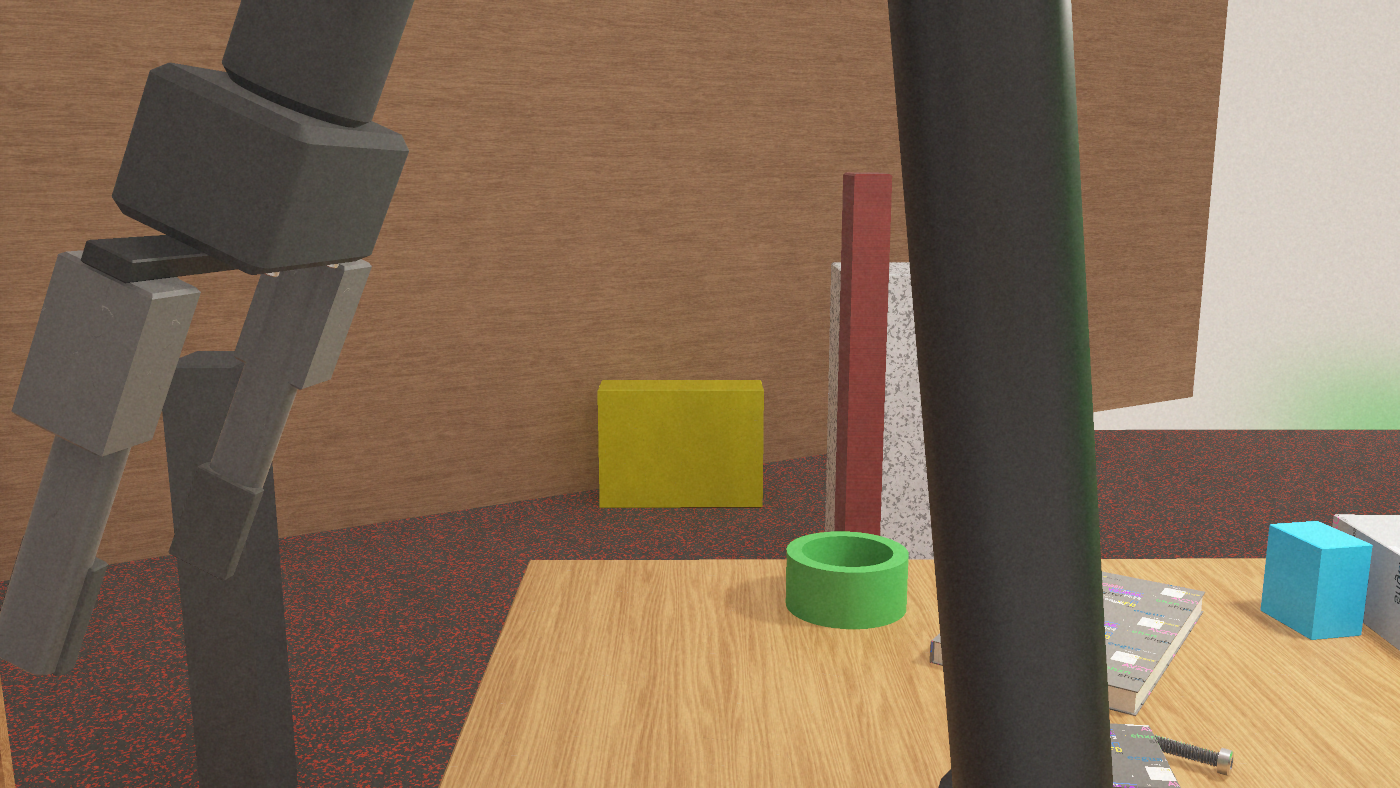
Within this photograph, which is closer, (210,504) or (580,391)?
(210,504)

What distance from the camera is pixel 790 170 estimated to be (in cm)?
460.8

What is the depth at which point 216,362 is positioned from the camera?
6.719 ft

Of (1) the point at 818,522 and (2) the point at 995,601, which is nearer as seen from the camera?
(2) the point at 995,601

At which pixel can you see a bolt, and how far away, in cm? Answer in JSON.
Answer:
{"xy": [1199, 754], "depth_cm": 71.2}

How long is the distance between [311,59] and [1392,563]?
2.941ft

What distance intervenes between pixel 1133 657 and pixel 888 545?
22.0 cm

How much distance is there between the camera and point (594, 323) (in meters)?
4.30

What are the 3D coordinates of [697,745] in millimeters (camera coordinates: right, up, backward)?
(-2, -226, -741)

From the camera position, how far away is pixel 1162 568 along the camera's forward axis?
3.465 feet

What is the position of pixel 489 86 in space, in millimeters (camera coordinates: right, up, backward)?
(-722, 1054, -3948)

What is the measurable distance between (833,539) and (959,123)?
29.40 inches

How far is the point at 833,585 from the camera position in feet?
3.01

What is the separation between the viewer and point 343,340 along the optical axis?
39.2cm

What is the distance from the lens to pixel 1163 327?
5.88 meters

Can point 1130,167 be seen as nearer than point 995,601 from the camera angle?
No

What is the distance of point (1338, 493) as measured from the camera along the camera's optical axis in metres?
4.38

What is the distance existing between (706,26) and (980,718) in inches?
167.69
